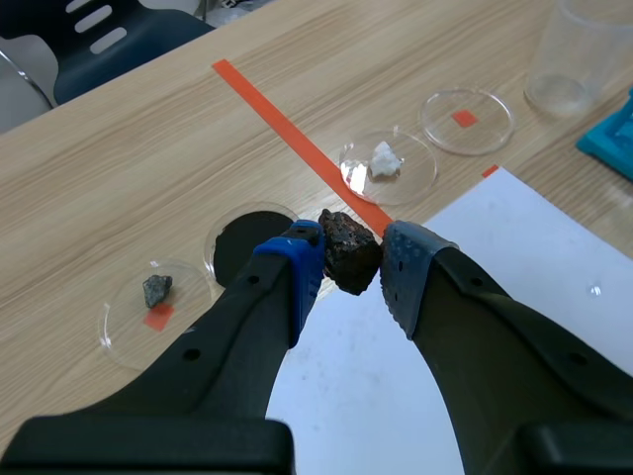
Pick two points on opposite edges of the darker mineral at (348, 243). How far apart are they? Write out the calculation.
Real size ~ 2.4 cm
Edge pixels: (326, 275), (361, 226)
Size in the image = sqrt((361 - 326)**2 + (275 - 226)**2) = 60 px
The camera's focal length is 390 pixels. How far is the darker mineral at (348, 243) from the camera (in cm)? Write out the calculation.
Depth = focal length * real size / size in the image = 390 * 2.4 / 60 = 15.6 cm
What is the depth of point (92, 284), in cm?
32.7
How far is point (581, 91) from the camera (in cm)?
35.9
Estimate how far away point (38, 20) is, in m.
0.902
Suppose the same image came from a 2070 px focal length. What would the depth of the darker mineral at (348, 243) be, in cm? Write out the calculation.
Depth = focal length * real size / size in the image = 2070 * 2.4 / 60 = 82.8 cm
